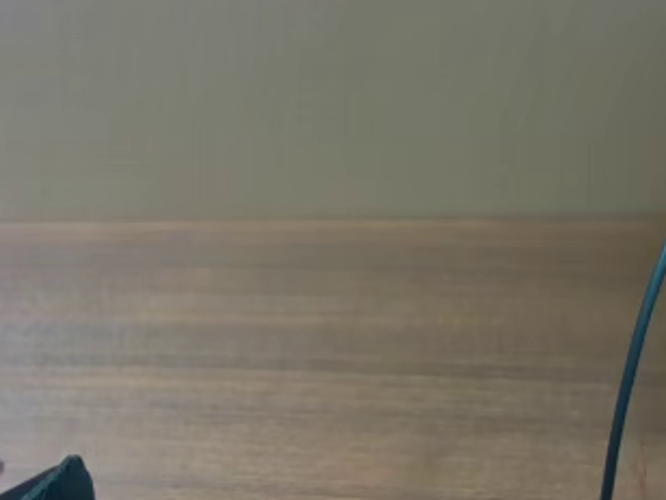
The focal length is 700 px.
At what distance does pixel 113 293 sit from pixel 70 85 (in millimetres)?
214

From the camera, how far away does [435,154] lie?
0.618m

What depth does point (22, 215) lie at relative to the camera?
73.9 centimetres

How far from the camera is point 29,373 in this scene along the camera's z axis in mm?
481

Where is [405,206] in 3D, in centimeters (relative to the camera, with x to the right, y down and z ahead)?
(6.9, -4.0, 64.5)

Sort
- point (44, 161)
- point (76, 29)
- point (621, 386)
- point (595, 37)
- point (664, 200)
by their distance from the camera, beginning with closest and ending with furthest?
point (621, 386), point (595, 37), point (664, 200), point (76, 29), point (44, 161)

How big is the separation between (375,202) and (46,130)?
312 mm

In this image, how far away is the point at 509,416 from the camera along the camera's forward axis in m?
0.379

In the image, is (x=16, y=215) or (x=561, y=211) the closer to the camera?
(x=561, y=211)

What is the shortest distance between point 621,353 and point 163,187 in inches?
17.75

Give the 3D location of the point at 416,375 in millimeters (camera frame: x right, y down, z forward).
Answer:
(52, 76, 423)

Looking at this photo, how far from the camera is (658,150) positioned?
22.56 inches

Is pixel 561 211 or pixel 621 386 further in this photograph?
pixel 561 211

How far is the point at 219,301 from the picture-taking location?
0.538 meters

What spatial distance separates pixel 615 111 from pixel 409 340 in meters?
0.281

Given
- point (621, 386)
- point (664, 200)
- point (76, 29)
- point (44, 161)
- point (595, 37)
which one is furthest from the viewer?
point (44, 161)

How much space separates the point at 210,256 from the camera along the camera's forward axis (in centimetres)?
61.3

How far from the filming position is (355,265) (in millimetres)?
565

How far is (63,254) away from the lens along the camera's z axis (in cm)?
65.3

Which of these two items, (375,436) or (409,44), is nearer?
(375,436)

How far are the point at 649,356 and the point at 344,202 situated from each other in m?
0.325

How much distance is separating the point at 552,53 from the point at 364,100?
164 millimetres

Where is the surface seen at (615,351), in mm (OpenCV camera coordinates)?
(177, 64, 419)
